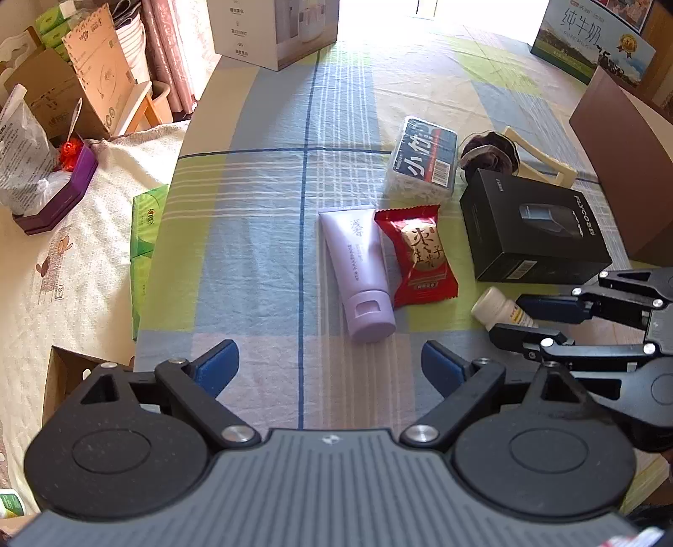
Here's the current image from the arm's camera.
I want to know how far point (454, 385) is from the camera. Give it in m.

0.103 m

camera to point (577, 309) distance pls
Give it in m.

0.152 m

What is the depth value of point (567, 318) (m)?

0.162 m

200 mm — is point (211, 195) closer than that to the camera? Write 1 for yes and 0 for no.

0

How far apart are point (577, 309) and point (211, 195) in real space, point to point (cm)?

28.7 cm

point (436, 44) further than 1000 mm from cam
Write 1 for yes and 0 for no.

0

